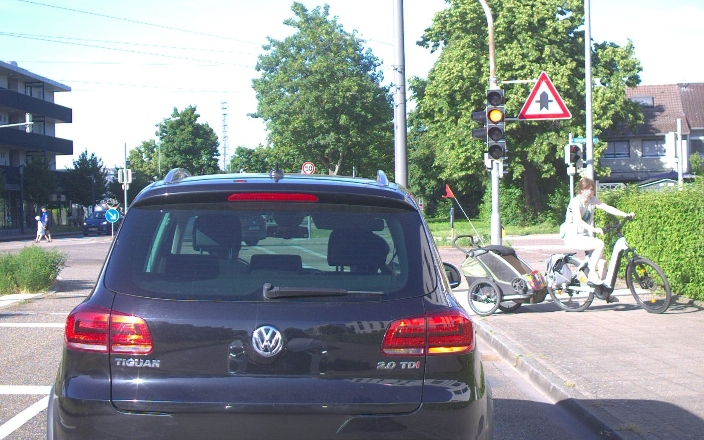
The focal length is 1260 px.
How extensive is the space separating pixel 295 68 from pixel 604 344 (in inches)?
2221

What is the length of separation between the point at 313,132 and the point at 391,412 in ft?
219

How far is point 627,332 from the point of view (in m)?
13.8

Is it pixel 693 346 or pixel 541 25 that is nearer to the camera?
pixel 693 346

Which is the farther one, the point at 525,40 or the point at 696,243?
the point at 525,40

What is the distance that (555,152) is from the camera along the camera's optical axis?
49.1 metres

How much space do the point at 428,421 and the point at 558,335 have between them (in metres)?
9.34

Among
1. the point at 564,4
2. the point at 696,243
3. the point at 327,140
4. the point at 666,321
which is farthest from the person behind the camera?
the point at 327,140

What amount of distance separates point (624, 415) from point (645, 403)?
0.48 m

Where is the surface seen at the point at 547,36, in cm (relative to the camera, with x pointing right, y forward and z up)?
(801, 5079, 717)

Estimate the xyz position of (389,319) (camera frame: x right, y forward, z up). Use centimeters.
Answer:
(15, 482, -40)

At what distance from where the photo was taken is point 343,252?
15.8 ft

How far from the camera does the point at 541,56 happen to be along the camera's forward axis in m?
49.3

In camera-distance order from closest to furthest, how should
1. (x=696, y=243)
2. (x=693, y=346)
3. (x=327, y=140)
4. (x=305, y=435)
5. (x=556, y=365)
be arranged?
(x=305, y=435), (x=556, y=365), (x=693, y=346), (x=696, y=243), (x=327, y=140)

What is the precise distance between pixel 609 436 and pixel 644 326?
6472 millimetres

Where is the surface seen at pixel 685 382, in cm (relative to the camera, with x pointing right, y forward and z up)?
(268, 1002, -132)

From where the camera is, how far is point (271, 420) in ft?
15.2

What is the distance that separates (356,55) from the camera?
220 feet

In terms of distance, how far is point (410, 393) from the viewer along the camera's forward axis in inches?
186

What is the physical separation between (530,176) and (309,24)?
23152 mm

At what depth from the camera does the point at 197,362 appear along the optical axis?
15.4ft

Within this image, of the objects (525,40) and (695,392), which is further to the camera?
(525,40)

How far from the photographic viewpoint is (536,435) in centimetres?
856
